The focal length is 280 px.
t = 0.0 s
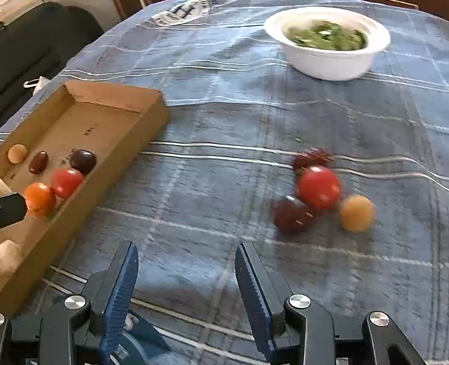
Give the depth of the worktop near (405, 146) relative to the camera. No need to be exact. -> 22 cm
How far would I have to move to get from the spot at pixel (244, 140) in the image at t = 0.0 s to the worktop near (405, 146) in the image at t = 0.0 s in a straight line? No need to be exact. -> 16 cm
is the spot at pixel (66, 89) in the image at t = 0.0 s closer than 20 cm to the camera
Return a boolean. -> false
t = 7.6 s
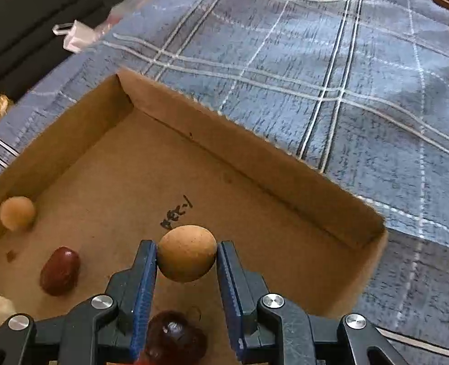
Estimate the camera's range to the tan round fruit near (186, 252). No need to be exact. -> 11 cm
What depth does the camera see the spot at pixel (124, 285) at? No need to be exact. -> 9 cm
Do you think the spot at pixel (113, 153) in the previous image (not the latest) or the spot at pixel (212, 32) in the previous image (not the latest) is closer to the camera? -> the spot at pixel (113, 153) in the previous image (not the latest)
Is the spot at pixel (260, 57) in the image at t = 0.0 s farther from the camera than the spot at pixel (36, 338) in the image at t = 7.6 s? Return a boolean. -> true
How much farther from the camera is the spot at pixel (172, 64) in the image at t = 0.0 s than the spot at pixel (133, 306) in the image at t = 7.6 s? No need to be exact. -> 30 cm
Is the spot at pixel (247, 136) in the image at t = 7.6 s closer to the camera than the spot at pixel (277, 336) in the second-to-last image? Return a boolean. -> false
